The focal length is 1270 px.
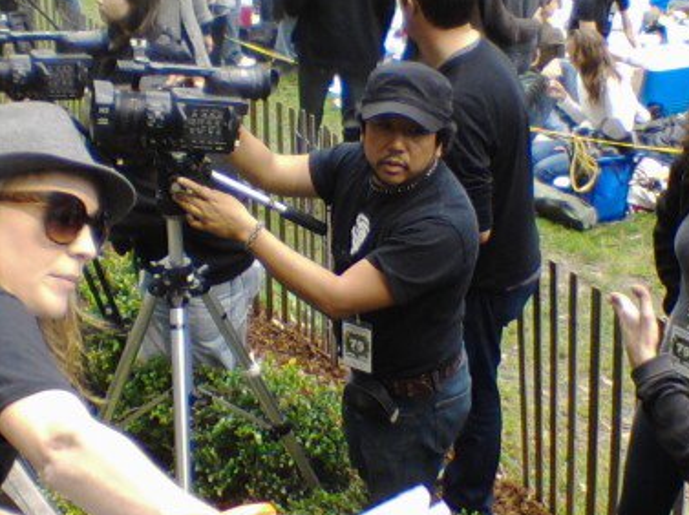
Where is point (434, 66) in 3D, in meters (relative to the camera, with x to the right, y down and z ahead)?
(0.28, -0.60, 3.99)

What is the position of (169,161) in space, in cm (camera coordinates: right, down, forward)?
(-44, -24, 320)

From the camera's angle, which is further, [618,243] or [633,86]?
[633,86]

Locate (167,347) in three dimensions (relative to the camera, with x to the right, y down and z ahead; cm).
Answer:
(-62, 31, 441)

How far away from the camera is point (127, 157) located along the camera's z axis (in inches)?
138

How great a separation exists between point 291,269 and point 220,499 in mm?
1227

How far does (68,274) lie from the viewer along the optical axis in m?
1.88

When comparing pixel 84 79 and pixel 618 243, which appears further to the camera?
pixel 618 243

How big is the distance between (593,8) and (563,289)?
295cm

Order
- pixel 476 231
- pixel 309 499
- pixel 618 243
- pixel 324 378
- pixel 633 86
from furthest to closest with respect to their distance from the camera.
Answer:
1. pixel 633 86
2. pixel 618 243
3. pixel 324 378
4. pixel 309 499
5. pixel 476 231

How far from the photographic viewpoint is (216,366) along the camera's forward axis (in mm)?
4360

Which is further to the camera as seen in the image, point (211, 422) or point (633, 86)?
point (633, 86)

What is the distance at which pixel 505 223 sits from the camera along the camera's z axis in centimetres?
396

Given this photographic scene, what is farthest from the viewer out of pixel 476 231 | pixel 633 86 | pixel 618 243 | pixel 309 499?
pixel 633 86

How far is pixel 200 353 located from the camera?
4312 mm

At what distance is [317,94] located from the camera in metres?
7.19

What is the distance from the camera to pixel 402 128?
308 cm

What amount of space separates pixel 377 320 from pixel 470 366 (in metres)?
0.81

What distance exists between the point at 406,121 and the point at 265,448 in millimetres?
1386

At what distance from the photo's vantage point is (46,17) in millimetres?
7353

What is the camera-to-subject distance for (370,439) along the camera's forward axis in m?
3.39

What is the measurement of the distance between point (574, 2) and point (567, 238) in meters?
2.26

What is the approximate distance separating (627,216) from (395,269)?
433cm
